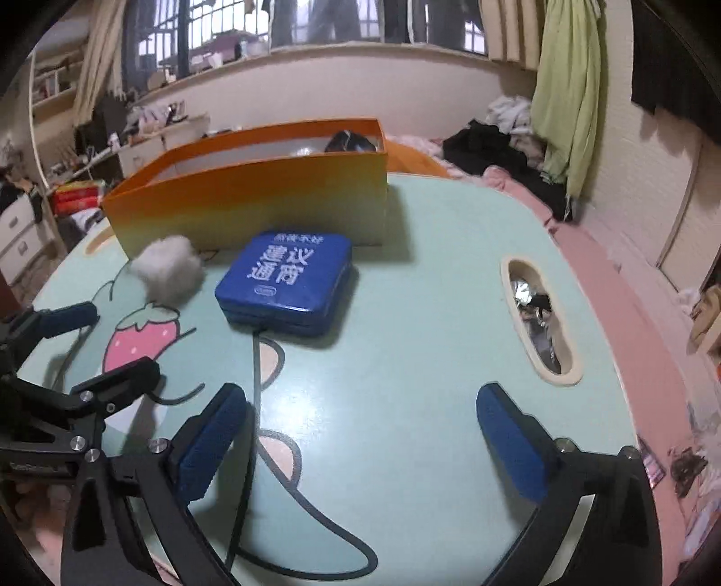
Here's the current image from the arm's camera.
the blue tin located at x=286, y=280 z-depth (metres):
0.14
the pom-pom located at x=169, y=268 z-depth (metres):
0.15
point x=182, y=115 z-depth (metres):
1.12
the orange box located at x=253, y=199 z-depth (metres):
0.16
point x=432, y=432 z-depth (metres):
0.11
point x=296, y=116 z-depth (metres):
1.21
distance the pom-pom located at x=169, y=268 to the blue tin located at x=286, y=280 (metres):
0.09
